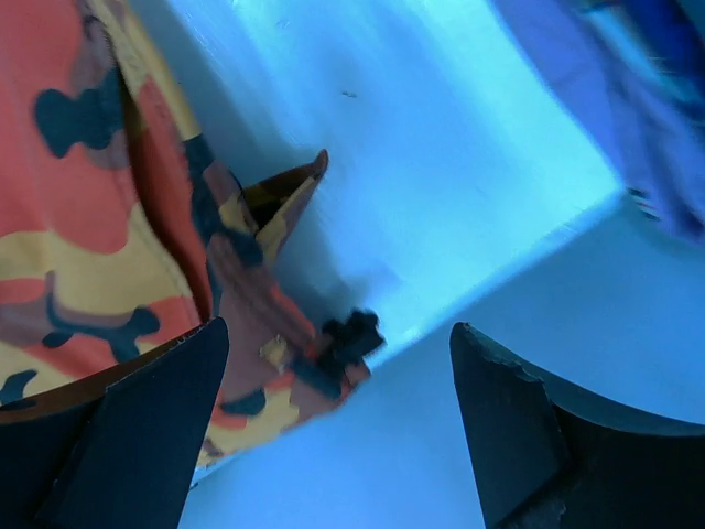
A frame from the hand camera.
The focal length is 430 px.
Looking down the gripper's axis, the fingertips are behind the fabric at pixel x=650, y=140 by 7 centimetres.
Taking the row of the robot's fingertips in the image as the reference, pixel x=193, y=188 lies above it.
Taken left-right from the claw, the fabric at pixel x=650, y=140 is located 13 centimetres right.
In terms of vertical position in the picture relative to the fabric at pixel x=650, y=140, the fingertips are further down.
